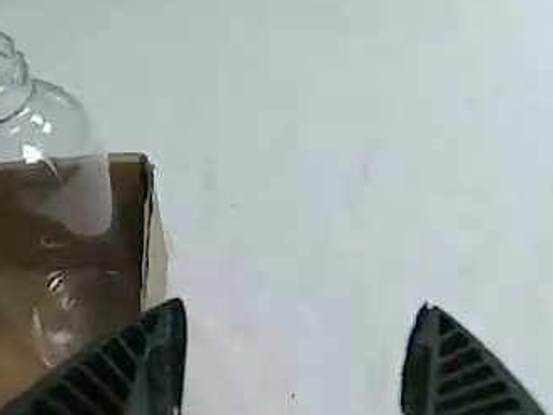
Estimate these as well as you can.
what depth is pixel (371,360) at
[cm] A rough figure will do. about 24 cm
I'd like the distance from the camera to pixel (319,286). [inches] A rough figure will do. about 10 in
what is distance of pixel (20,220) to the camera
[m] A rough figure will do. about 0.19 m
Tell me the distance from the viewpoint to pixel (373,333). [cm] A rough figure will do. about 25 cm
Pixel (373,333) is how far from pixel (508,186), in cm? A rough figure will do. about 8 cm
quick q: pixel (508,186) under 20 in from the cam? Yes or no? yes
